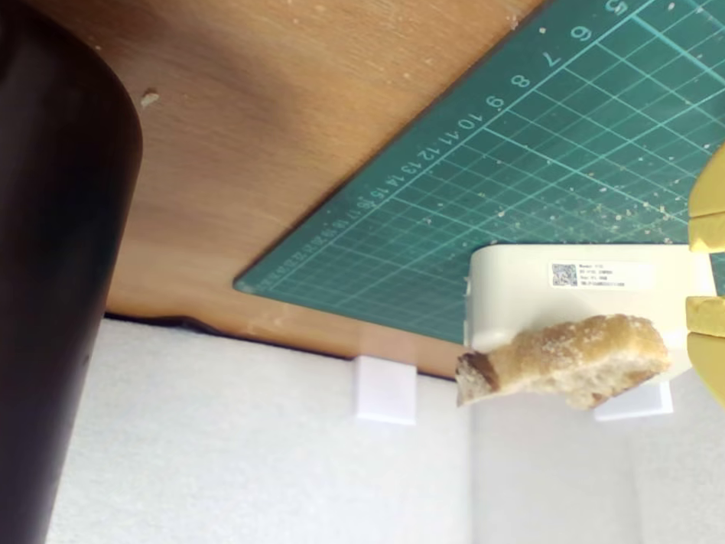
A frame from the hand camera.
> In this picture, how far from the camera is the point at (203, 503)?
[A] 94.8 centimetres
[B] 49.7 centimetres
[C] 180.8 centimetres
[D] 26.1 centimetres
[B] 49.7 centimetres
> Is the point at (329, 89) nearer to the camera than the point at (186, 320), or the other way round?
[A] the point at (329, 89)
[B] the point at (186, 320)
[A] the point at (329, 89)
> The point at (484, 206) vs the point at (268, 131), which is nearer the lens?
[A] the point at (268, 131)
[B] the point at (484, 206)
[A] the point at (268, 131)
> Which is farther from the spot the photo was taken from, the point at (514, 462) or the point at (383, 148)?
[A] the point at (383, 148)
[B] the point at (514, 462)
[B] the point at (514, 462)
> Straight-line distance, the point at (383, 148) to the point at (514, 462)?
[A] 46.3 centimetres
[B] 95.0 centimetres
[A] 46.3 centimetres
